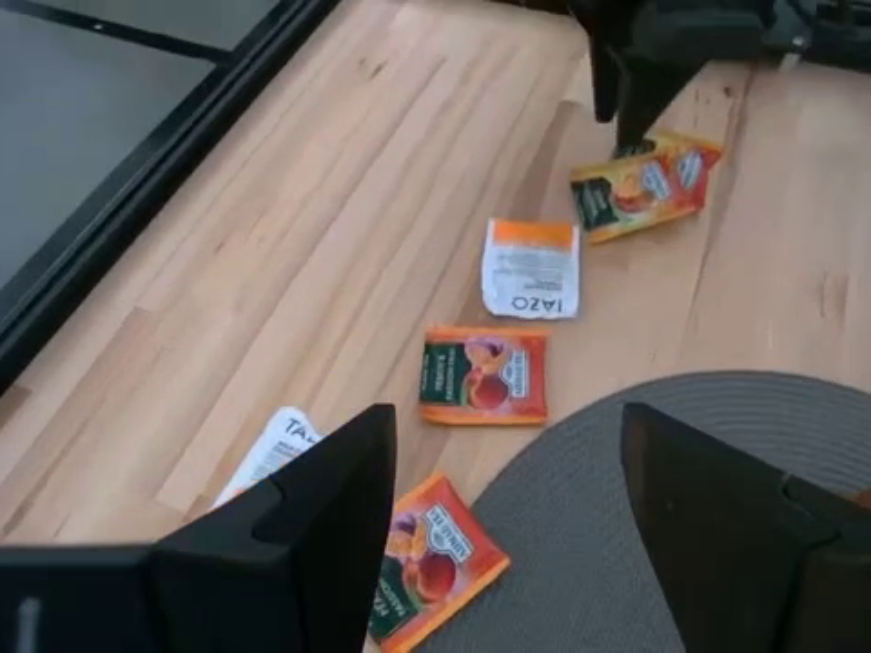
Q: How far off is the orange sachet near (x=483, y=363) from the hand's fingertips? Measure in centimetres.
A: Around 25.2 cm, I'd say.
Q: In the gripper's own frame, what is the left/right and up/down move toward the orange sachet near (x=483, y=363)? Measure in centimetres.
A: The gripper should go 0.4 cm to the right and 8.6 cm down.
